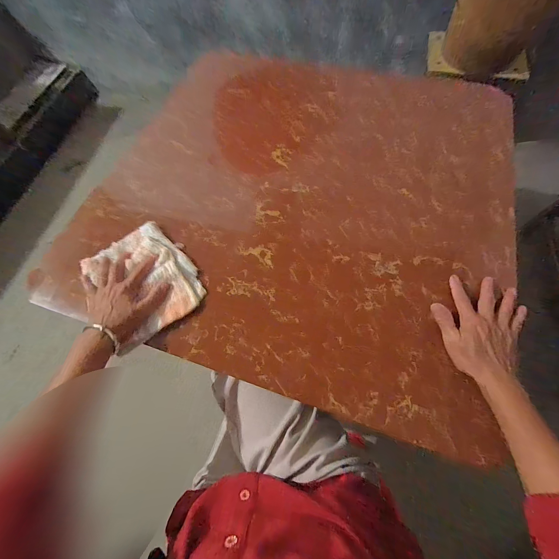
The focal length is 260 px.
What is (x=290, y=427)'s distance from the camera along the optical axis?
0.39 meters

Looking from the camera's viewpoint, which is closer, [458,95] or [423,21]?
[458,95]

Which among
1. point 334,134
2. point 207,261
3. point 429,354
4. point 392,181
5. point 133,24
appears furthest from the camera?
point 133,24

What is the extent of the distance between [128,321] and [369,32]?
5.308 ft

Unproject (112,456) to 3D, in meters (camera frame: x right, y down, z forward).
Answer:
(-0.245, 0.261, 0.384)

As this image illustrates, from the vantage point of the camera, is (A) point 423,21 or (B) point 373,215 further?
(A) point 423,21

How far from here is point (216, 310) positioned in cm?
42.2

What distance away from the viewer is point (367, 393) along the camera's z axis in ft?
1.20

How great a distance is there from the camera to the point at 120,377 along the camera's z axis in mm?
386

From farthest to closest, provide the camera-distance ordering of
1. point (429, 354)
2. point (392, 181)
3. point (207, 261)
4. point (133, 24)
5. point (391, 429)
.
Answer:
1. point (133, 24)
2. point (392, 181)
3. point (207, 261)
4. point (429, 354)
5. point (391, 429)

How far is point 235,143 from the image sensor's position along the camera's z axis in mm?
619

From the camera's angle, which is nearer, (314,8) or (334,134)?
(334,134)

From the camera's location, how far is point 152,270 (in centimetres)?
43.6

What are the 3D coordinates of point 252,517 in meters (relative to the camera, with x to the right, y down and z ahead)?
(-0.030, 0.264, 0.289)

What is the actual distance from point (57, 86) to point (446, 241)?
238.9 centimetres

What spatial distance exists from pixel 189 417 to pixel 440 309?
46.2cm

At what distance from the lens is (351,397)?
0.36 metres

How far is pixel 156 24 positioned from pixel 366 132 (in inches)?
57.18

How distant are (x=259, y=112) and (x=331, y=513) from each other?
779 millimetres

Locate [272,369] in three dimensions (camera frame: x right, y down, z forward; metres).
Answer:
(-0.011, 0.132, 0.384)

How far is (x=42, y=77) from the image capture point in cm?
162.6

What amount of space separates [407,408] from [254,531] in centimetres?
23.3

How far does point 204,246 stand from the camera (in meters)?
0.47
